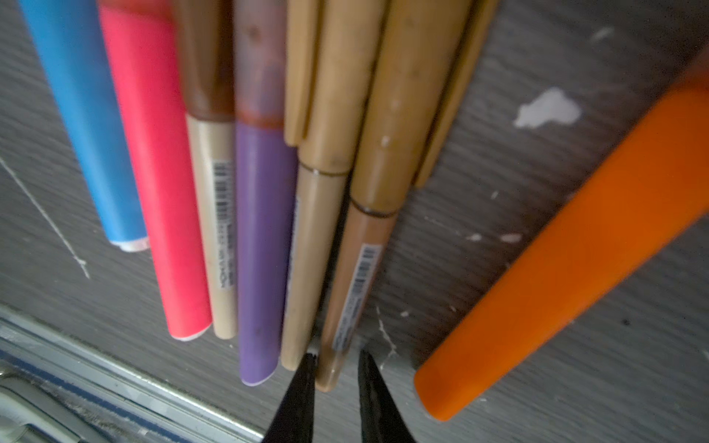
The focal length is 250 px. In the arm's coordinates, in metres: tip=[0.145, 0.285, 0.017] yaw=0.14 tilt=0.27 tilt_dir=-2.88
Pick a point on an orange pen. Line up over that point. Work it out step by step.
Orange pen: at (575, 249)
Spot straight below the gripper: (337, 365)
Gap right in the image ≈ 0.051 m
Gap up in the image ≈ 0.061 m
Image right, in the arm's axes = (cos(yaw), sin(yaw)) = (cos(0.14), sin(0.14)) = (0.990, 0.140)
Image up, in the arm's axes = (-sin(yaw), cos(yaw)) = (-0.140, 0.990)
Move = gap right × image right + gap up × image up = 0.051 × (0.990, 0.140) + 0.061 × (-0.140, 0.990) = (0.042, 0.068) m
Goal = tip + move = (0.145, 0.285) + (0.042, 0.068) = (0.187, 0.353) m
Distance to move = √(0.042² + 0.068²) = 0.080 m
Lined up already (within 0.02 m)? 0.080 ≥ 0.02, so no
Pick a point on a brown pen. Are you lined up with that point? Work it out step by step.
Brown pen: at (356, 268)
Spot straight below the gripper: (337, 365)
Gap right in the image ≈ 0.007 m
Gap up in the image ≈ 0.049 m
Image right, in the arm's axes = (cos(yaw), sin(yaw)) = (cos(0.14), sin(0.14)) = (0.990, 0.140)
Image up, in the arm's axes = (-sin(yaw), cos(yaw)) = (-0.140, 0.990)
Move = gap right × image right + gap up × image up = 0.007 × (0.990, 0.140) + 0.049 × (-0.140, 0.990) = (0.000, 0.049) m
Goal = tip + move = (0.145, 0.285) + (0.000, 0.049) = (0.145, 0.334) m
Distance to move = √(0.000² + 0.049²) = 0.049 m
Lined up (within 0.02 m)? 0.049 ≥ 0.02, so no
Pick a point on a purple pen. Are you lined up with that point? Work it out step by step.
Purple pen: at (260, 230)
Spot straight below the gripper: (337, 365)
Gap right in the image ≈ -0.018 m
Gap up in the image ≈ 0.057 m
Image right, in the arm's axes = (cos(yaw), sin(yaw)) = (cos(0.14), sin(0.14)) = (0.990, 0.140)
Image up, in the arm's axes = (-sin(yaw), cos(yaw)) = (-0.140, 0.990)
Move = gap right × image right + gap up × image up = -0.018 × (0.990, 0.140) + 0.057 × (-0.140, 0.990) = (-0.026, 0.054) m
Goal = tip + move = (0.145, 0.285) + (-0.026, 0.054) = (0.119, 0.339) m
Distance to move = √((-0.026)² + 0.054²) = 0.060 m
Lined up (within 0.02 m)? 0.060 ≥ 0.02, so no
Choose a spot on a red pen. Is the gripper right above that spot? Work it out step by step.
Red pen: at (153, 172)
Spot straight below the gripper: (337, 365)
Gap right in the image ≈ -0.045 m
Gap up in the image ≈ 0.070 m
Image right, in the arm's axes = (cos(yaw), sin(yaw)) = (cos(0.14), sin(0.14)) = (0.990, 0.140)
Image up, in the arm's axes = (-sin(yaw), cos(yaw)) = (-0.140, 0.990)
Move = gap right × image right + gap up × image up = -0.045 × (0.990, 0.140) + 0.070 × (-0.140, 0.990) = (-0.054, 0.063) m
Goal = tip + move = (0.145, 0.285) + (-0.054, 0.063) = (0.091, 0.348) m
Distance to move = √((-0.054)² + 0.063²) = 0.083 m
Lined up (within 0.02 m)? 0.083 ≥ 0.02, so no
